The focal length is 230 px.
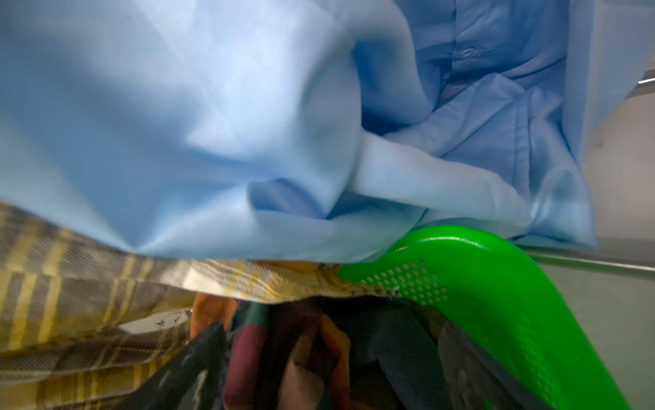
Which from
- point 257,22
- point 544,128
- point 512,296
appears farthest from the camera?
point 544,128

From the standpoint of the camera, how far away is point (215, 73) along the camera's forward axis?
0.075 m

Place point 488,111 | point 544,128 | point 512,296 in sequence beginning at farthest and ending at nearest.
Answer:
1. point 488,111
2. point 544,128
3. point 512,296

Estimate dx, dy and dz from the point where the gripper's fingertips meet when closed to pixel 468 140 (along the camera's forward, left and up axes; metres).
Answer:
(0.105, -0.121, 0.102)

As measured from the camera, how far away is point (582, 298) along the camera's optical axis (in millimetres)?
178

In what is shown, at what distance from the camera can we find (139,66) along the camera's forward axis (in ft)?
0.235

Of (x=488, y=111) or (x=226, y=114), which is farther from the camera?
(x=488, y=111)

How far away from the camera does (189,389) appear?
0.074m

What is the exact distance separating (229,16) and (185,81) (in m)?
0.024

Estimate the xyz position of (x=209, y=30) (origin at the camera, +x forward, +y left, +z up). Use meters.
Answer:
(0.070, 0.037, 0.049)

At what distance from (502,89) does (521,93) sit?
0.016m

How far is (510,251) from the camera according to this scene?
0.452ft

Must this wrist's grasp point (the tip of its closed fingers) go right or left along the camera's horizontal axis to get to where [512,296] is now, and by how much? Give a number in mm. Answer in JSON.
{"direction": "right", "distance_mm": 121}

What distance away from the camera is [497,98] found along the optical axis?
20.5 centimetres

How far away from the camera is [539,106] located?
189 millimetres

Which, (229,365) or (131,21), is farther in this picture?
(229,365)

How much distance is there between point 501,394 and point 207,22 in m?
0.130

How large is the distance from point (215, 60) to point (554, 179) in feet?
0.723

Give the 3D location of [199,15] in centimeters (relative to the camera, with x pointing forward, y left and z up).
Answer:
(7.0, 4.0, 5.3)

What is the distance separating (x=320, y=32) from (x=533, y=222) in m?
0.197

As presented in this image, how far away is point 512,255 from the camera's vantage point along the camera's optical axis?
13.8cm

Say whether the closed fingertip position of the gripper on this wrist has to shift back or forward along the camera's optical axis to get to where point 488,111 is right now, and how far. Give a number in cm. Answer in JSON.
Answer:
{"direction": "forward", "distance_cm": 10.7}

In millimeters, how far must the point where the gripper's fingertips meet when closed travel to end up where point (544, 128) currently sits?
215

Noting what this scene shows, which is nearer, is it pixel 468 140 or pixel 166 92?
pixel 166 92

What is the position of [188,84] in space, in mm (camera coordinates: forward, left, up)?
(77, 48, 37)

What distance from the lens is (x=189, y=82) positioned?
77 mm
